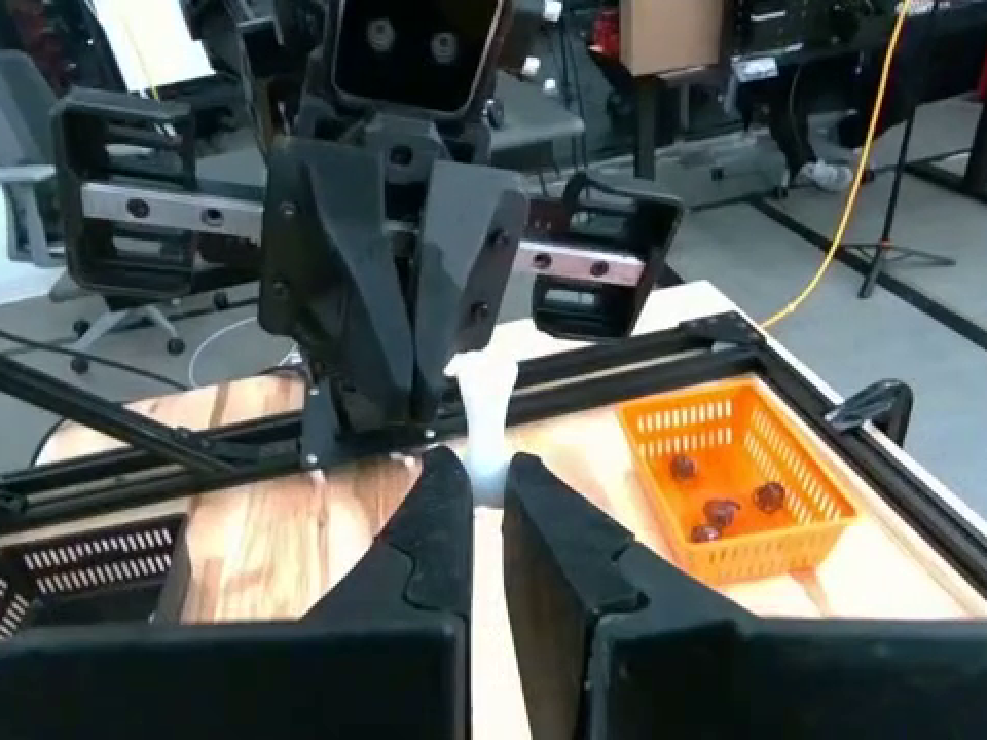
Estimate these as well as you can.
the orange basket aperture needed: 12 cm.
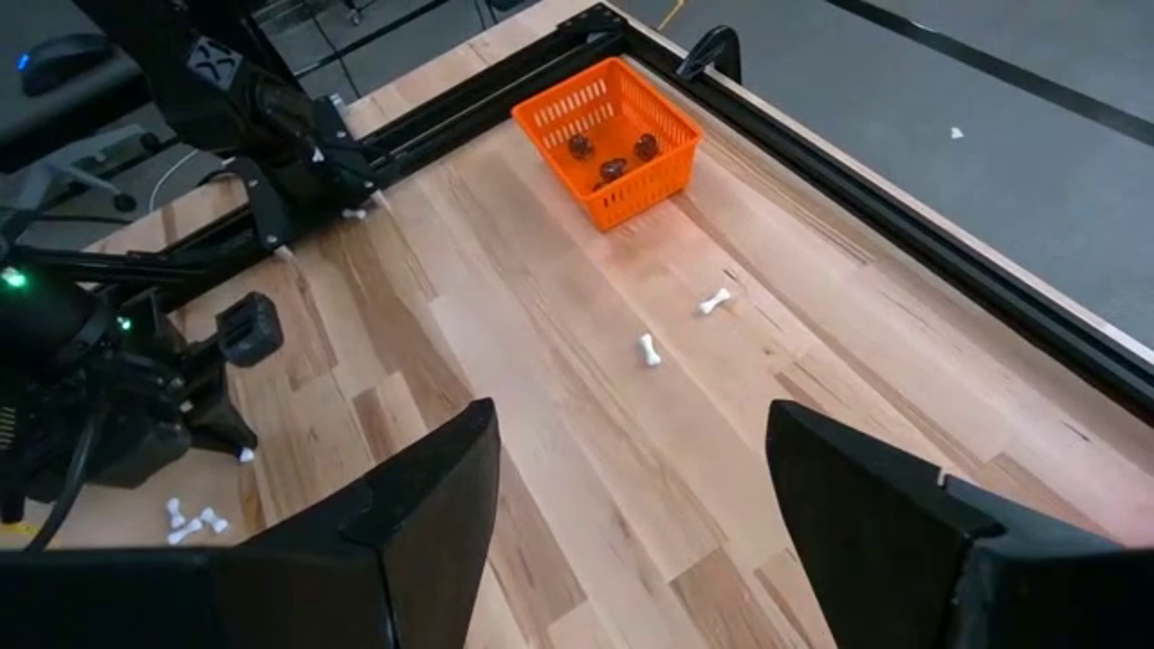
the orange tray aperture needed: 12 cm.
